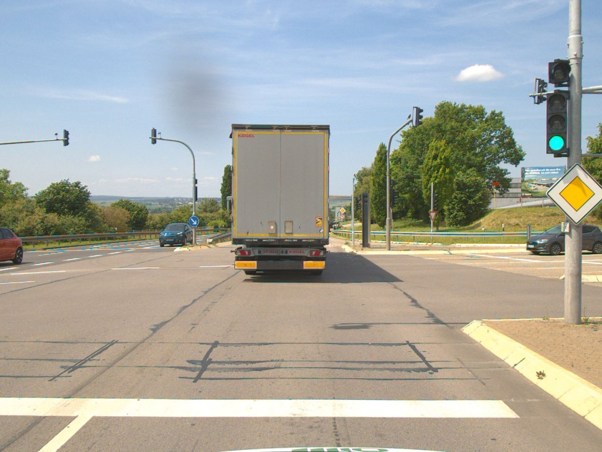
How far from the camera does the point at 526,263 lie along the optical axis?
83.6ft

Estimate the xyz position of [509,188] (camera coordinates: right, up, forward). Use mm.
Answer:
(24299, 4214, 70608)

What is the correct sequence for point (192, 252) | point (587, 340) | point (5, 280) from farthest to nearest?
point (192, 252) → point (5, 280) → point (587, 340)

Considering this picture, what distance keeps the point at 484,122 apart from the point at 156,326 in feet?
215

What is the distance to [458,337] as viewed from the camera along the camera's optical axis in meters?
8.31

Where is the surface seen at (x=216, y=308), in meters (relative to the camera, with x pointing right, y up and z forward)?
(-1.55, -1.43, 11.17)

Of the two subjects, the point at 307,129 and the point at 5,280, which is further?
the point at 5,280

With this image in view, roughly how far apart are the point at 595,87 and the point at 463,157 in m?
46.5

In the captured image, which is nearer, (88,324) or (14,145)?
(88,324)

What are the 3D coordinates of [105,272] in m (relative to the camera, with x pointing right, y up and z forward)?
(-6.20, -1.41, 19.33)

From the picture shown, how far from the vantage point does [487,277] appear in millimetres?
18164

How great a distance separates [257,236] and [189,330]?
6.54 metres

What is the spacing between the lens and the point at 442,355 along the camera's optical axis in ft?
23.3

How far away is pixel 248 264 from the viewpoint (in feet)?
50.7

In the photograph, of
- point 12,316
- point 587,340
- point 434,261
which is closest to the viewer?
point 587,340

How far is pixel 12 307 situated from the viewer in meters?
11.2

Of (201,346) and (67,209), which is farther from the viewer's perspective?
(67,209)

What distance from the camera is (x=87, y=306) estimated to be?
11.4 m

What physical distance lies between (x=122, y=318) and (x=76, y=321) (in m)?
0.70

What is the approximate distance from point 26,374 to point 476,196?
54.9m

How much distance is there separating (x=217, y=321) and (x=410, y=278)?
31.0 ft

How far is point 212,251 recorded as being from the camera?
33.3 meters

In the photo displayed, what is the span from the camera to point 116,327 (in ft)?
29.9
